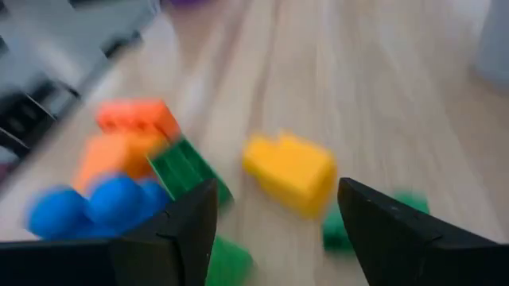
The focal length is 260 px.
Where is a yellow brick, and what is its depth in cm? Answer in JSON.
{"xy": [290, 171], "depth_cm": 14.5}
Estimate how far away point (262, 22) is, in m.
0.338
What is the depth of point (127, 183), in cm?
13.3
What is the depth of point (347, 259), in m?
0.137
